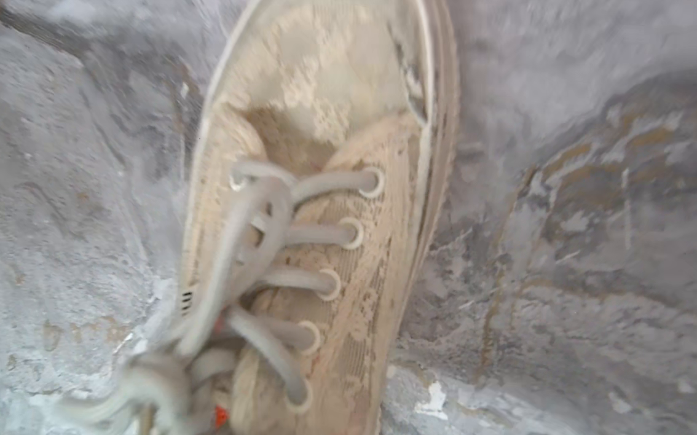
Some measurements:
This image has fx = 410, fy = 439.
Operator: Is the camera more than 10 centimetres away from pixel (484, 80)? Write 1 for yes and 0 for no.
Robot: 1
